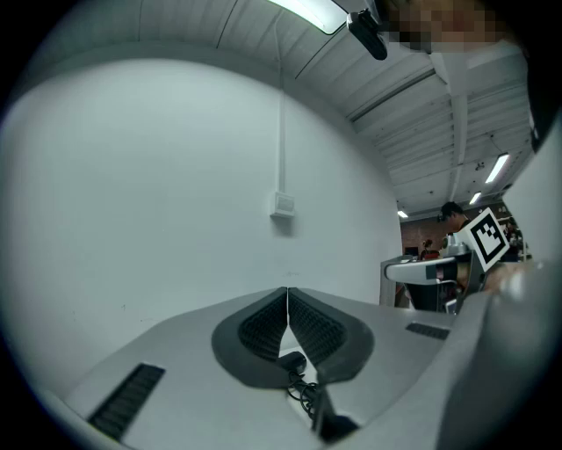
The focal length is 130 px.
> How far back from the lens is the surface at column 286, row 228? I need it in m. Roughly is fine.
That's 0.52 metres.
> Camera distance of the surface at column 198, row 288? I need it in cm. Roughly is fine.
Maybe 33 centimetres.
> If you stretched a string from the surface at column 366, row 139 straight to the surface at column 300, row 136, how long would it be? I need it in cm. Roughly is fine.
About 138 centimetres apart.
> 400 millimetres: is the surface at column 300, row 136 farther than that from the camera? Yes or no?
yes
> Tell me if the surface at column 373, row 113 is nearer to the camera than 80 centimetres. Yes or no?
no
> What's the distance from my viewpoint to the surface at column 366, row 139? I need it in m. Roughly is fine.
I'd say 1.38 metres.
